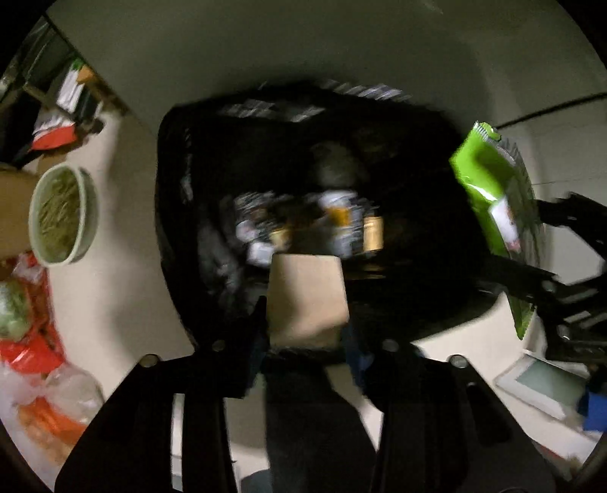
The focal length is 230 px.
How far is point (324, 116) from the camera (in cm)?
16.9
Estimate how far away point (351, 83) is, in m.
0.144
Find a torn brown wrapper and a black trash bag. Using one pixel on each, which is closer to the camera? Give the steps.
Torn brown wrapper: pixel (306, 314), depth: about 9.8 cm
Black trash bag: pixel (264, 139), depth: about 19.8 cm
Compare the depths: 9.8 < 19.8
Closer: torn brown wrapper
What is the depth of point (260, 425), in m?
0.553
